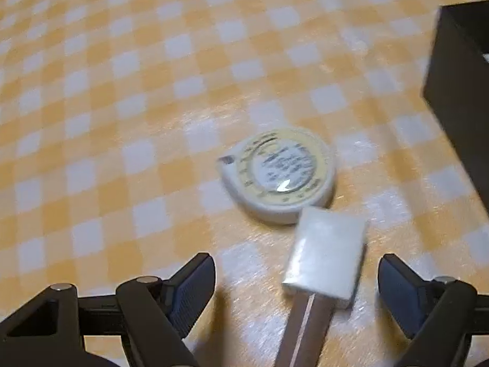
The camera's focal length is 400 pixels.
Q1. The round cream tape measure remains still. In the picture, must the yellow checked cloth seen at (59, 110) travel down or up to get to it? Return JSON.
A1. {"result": "down"}

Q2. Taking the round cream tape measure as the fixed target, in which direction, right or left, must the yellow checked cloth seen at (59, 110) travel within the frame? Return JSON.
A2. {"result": "right"}

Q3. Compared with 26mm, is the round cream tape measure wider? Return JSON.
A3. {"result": true}

